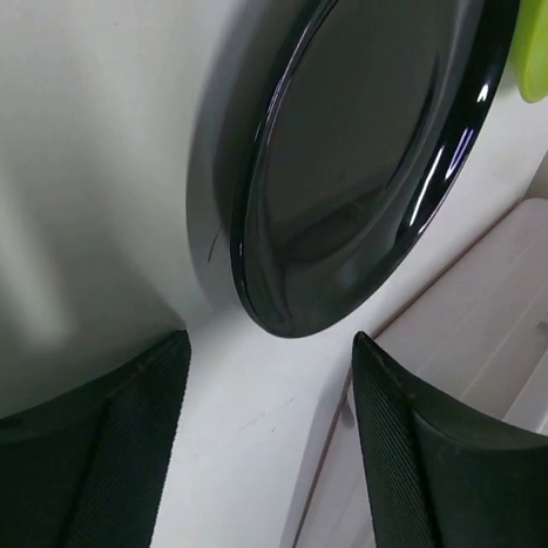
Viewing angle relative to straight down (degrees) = 61
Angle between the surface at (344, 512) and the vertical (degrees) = 16
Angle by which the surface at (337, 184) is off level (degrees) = 3
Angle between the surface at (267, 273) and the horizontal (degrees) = 22
